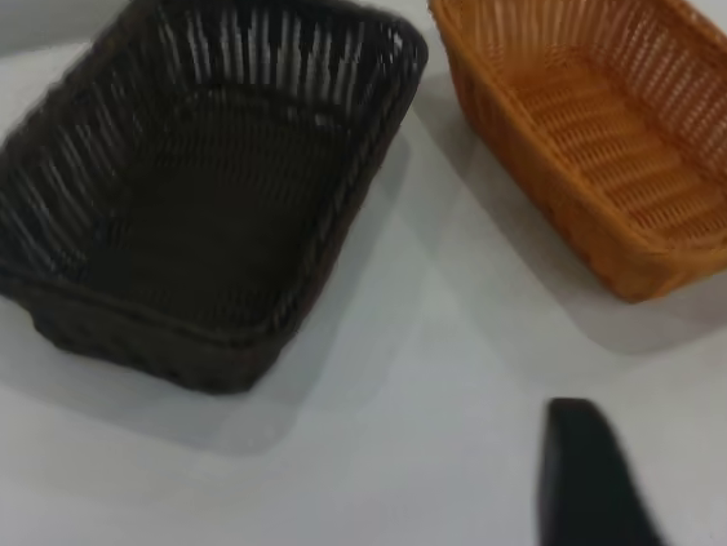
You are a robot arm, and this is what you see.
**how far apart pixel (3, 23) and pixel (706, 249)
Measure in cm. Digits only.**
62.3

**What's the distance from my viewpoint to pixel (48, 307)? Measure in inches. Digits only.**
16.4

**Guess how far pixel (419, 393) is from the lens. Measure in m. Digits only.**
0.501

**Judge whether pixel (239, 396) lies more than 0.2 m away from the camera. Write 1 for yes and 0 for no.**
1

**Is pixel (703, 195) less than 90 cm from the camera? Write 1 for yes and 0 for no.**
1

